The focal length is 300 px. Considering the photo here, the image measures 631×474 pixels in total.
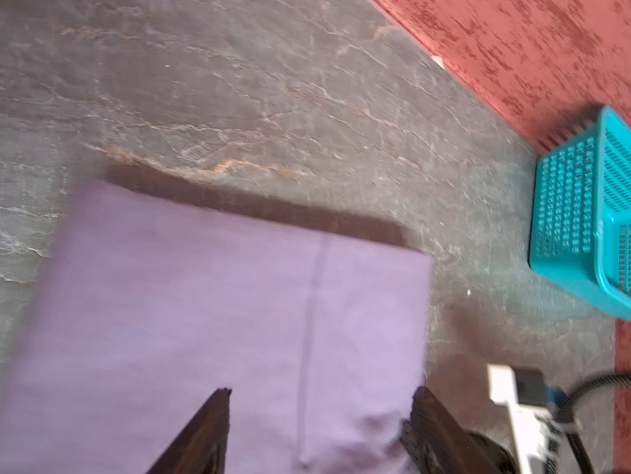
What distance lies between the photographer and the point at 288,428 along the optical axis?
9.54 inches

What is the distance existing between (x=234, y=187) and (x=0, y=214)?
0.157 metres

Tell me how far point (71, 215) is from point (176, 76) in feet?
0.450

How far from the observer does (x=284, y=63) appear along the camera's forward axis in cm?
31.3

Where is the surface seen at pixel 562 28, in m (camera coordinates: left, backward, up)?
(-0.310, -0.363, 0.245)

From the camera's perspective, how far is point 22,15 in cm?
21.9

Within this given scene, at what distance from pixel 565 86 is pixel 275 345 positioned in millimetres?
533

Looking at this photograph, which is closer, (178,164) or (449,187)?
(178,164)

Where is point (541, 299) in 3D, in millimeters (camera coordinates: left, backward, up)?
(-372, -480, -96)

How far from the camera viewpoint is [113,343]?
0.702ft

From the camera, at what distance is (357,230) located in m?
0.330

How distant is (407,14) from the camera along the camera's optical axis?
1.348ft

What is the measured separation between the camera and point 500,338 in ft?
1.388

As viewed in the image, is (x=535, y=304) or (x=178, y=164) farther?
(x=535, y=304)

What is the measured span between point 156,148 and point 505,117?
20.61 inches

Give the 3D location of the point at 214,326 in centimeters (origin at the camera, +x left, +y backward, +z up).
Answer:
(8.0, -23.6, -6.6)

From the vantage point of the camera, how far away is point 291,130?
0.307m

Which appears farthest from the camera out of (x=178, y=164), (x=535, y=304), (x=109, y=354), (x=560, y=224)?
(x=535, y=304)

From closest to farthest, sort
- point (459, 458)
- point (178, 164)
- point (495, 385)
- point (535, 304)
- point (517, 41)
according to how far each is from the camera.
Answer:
point (459, 458) < point (178, 164) < point (495, 385) < point (517, 41) < point (535, 304)

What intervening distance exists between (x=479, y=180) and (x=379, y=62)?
22.0 cm

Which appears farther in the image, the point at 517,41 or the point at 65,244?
the point at 517,41

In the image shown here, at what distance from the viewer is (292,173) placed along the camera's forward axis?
0.302 m

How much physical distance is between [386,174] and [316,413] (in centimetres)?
25.1
